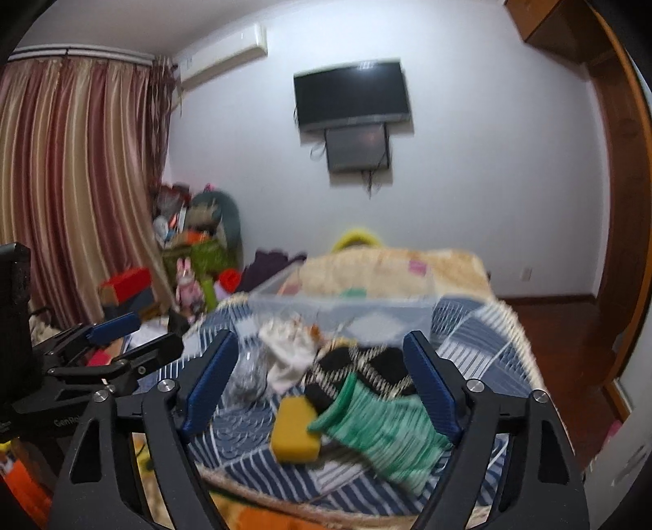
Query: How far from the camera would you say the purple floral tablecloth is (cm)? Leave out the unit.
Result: Not visible
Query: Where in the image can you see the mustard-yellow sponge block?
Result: x=294, y=430
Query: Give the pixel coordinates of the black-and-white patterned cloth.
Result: x=363, y=367
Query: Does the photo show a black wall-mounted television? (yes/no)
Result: Yes
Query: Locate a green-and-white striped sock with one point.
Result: x=383, y=428
